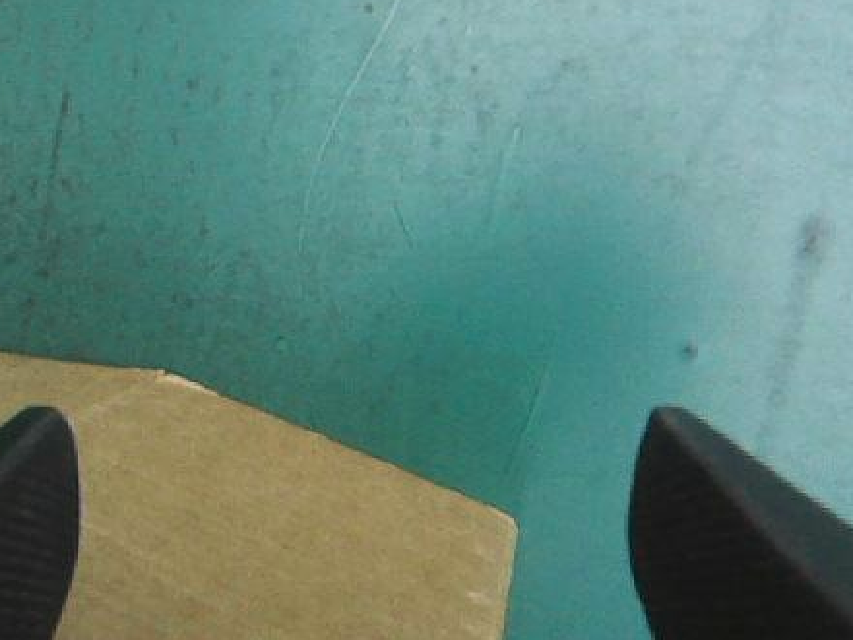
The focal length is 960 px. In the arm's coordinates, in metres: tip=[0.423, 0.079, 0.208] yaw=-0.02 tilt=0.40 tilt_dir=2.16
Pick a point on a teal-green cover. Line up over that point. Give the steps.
Teal-green cover: pixel (361, 96)
Where the gripper would land: (458, 334)
Error right in the image ≈ -0.025 m
Error up in the image ≈ 0.060 m
Image right, in the arm's axes = (cos(yaw), sin(yaw)) = (cos(-0.02), sin(-0.02)) = (1.000, -0.020)
Image up, in the arm's axes = (-sin(yaw), cos(yaw)) = (0.020, 1.000)
Move = error right × image right + error up × image up = -0.025 × (1.000, -0.020) + 0.060 × (0.020, 1.000) = (-0.024, 0.060) m
New position = tip + move = (0.423, 0.079) + (-0.024, 0.060) = (0.399, 0.139) m
Length of the move = √((-0.024)² + 0.060²) = 0.065 m
Lined up before the move (within 0.02 m)? 0.065 ≥ 0.02, so no
